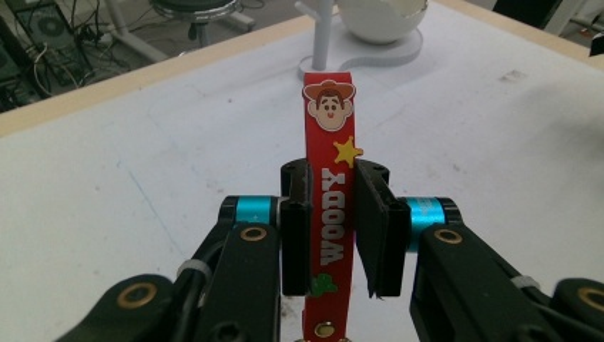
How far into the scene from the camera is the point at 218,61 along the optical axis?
1.482ft

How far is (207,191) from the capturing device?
304mm

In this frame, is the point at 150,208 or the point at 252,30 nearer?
the point at 150,208

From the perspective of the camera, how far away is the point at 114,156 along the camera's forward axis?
0.328 meters

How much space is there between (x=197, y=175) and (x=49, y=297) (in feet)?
0.490

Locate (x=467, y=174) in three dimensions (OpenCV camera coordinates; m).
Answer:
(0.180, 0.004, 0.335)

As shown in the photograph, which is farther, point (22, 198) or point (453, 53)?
point (453, 53)

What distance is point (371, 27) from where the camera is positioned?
1.464 feet

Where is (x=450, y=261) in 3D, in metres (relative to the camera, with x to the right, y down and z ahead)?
(0.029, 0.018, 0.061)

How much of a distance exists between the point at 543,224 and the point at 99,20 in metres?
2.018

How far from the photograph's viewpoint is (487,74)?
0.468 meters

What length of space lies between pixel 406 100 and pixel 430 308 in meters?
0.385

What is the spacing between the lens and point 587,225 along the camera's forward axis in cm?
30.1

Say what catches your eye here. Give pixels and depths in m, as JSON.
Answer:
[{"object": "red Woody strap", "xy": [331, 193], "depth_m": 0.096}]

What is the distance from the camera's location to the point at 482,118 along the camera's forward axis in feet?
1.309

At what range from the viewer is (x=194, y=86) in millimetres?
412

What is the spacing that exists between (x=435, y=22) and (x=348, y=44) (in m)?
0.223

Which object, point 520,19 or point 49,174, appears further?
point 520,19
